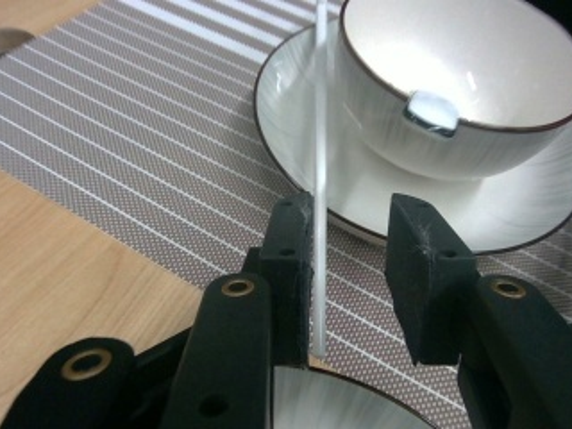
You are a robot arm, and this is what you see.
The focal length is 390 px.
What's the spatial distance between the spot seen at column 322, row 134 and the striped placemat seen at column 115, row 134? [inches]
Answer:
Around 4.8 inches.
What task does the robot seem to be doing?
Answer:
Handling a thin white stick near tableware
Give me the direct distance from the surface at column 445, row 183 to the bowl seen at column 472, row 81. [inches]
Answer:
Around 2.3 inches.
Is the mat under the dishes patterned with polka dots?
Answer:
No, it has stripes.
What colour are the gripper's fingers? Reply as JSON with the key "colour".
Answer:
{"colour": "black"}
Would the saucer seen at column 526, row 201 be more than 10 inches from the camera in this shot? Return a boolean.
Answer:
False
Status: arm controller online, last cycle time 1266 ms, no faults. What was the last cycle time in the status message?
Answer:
1266 ms
